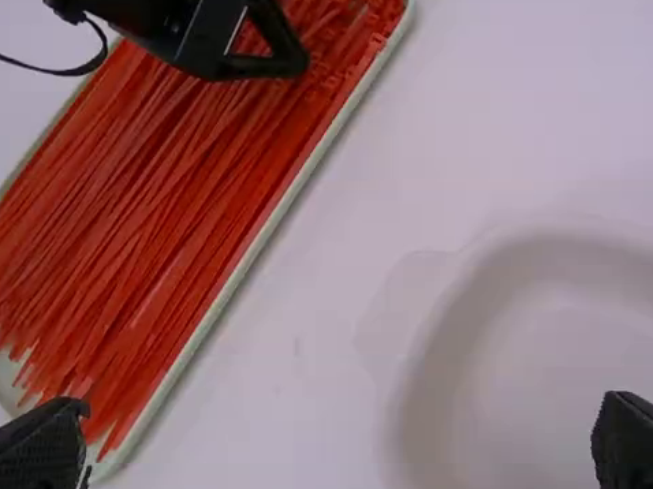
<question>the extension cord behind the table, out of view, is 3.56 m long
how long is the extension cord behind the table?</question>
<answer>3.56 m long</answer>
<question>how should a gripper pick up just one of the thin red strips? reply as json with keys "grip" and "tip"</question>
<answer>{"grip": "light pinch near one end", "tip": "lift slowly so the neighbouring strips don't come along"}</answer>
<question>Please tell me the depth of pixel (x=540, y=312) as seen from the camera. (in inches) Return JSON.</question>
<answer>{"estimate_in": 9.6}</answer>
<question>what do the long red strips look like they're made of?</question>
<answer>they look like they're made of thin, bendy plastic.</answer>
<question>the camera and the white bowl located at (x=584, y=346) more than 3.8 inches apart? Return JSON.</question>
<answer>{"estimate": true}</answer>
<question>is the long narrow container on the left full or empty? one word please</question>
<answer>full</answer>
